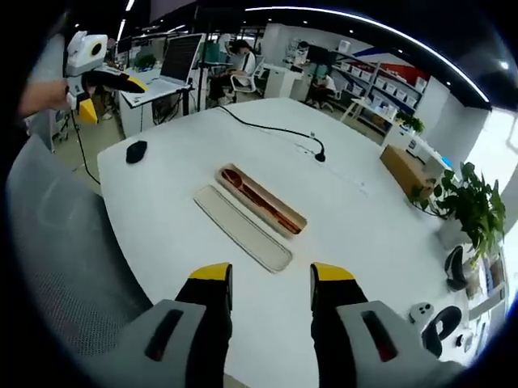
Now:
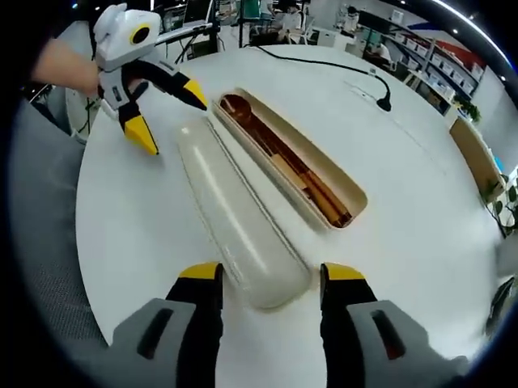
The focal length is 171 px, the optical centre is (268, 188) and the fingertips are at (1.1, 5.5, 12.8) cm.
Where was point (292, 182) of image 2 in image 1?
[271, 218]
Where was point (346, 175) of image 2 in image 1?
[295, 212]
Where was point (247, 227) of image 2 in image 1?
[256, 241]
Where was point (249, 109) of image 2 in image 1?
[241, 180]
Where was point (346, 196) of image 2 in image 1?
[297, 221]
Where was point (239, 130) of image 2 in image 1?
[238, 194]
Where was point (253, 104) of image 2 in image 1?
[242, 176]
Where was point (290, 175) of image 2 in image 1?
[270, 215]
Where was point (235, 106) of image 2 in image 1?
[231, 177]
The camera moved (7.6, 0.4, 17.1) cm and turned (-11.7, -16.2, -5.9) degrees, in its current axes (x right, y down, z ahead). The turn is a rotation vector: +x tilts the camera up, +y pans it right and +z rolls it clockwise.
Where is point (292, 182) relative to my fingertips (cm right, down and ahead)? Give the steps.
In image 1: (271, 218)
Lens distortion: small
With the camera's turn undone = (271, 218) rotated by (11.7, 16.2, 5.9) degrees = (319, 186)
Shift in x = 319 - 292 = 27 px
Pixels from centre = 319 - 268 = 51 px
Depth = (focal length · move right - pixels from centre · move ahead) / shift = (171 · 7.6 - 51 · 17.1) / 27 = (1299.6 - 872.1) / 27 = 427.5 / 27 = 15.8 cm
Right of the camera = (x - centre x) · depth / focal length = (292 - 268) · 15.8 / 171 = 2.2 cm
Down from the camera = (y - centre y) · depth / focal length = (182 - 188) · 15.8 / 171 = -0.6 cm
From the fingertips = (right, down, depth) - fingertips = (2.2, -0.6, 15.8) - (1.1, 5.5, 12.8) = (1.1, -6.1, 3.0) cm
Between the fingers? no
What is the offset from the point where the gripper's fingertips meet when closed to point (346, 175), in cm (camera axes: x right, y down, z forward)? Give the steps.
In image 1: (295, 212)
Lens distortion: small
With the camera's turn undone = (295, 212) rotated by (11.7, 16.2, 5.9) degrees = (347, 183)
Shift in y = 183 - 175 = 8 px, too small to triangulate
Depth ≈ 14.6 cm
Right of the camera ≈ 7.2 cm
Down from the camera ≈ -1.1 cm
From the fingertips = (right, down, depth) - fingertips = (7.2, -1.1, 14.6) - (1.1, 5.5, 12.8) = (6.1, -6.6, 1.8) cm
Between the fingers? no
